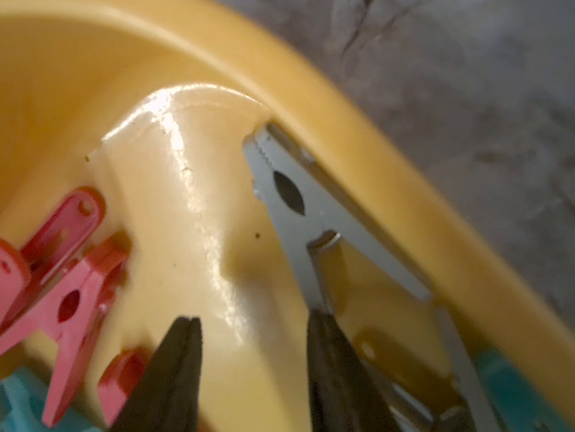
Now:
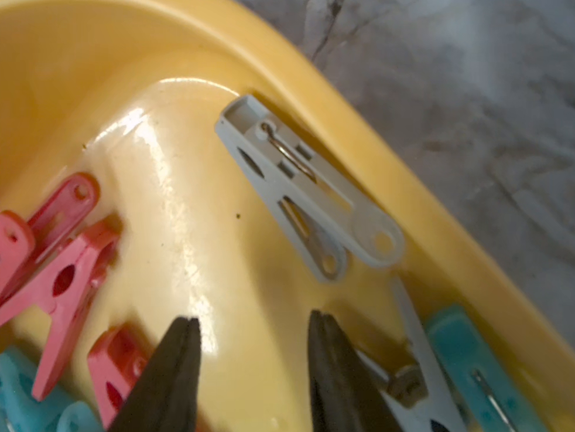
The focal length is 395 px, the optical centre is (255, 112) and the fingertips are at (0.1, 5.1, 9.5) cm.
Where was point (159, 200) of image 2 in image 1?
[170, 216]
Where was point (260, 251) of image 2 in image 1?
[283, 274]
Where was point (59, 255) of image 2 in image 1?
[63, 279]
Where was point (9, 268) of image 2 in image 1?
[7, 298]
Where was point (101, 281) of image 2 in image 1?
[109, 305]
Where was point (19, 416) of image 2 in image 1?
out of view
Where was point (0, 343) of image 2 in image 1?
[10, 365]
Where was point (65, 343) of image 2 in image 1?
[74, 370]
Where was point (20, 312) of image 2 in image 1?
[27, 336]
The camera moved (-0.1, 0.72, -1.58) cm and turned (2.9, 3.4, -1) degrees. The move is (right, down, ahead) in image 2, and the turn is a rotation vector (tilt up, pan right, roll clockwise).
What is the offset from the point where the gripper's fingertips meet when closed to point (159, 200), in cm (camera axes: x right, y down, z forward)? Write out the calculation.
Match in image 1: (170, 216)
Lens distortion: small
Corrected for the turn = (170, 216) rotated by (-2.9, -3.4, 1) degrees = (142, 238)
Parallax in y = 238 - 200 = 38 px
Pixels from centre = 238 - 112 = 126 px
Depth = (focal length · move down - pixels from centre · move ahead) / parallax = (395 · 0.72 - 126 · (-1.58)) / 38 = (284.4 - (-199.08)) / 38 = 483.48 / 38 = 12.7 cm
Right of the camera ≈ -3.1 cm
Down from the camera ≈ 2.6 cm
Offset = (right, down, depth) - fingertips = (-3.1, 2.6, 12.7) - (0.1, 5.1, 9.5) = (-3.2, -2.5, 3.2) cm
Between the fingers? no
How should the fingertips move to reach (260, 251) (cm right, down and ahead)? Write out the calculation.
Match in image 1: (283, 274)
Lens distortion: small
Corrected for the turn = (283, 274) rotated by (-2.9, -3.4, 1) degrees = (257, 298)
Parallax in y = 298 - 251 = 47 px
Pixels from centre = 298 - 112 = 186 px
Depth = (focal length · move down - pixels from centre · move ahead) / parallax = (395 · 0.72 - 186 · (-1.58)) / 47 = (284.4 - (-293.88)) / 47 = 578.28 / 47 = 12.3 cm
Right of the camera ≈ 0.2 cm
Down from the camera ≈ 4.0 cm
Offset = (right, down, depth) - fingertips = (0.2, 4.0, 12.3) - (0.1, 5.1, 9.5) = (0.1, -1.1, 2.8) cm
Between the fingers? no
